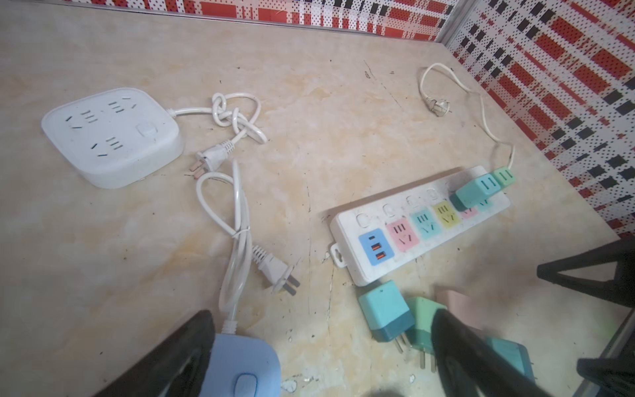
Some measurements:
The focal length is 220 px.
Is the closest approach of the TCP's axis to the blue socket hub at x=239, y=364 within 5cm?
No
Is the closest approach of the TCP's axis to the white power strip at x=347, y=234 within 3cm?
No
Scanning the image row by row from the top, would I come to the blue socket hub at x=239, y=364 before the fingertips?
No
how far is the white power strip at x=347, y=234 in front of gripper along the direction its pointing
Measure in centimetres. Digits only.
14.2
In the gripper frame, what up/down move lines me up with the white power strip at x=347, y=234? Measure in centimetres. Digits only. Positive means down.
6.0
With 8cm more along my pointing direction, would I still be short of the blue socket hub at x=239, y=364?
No
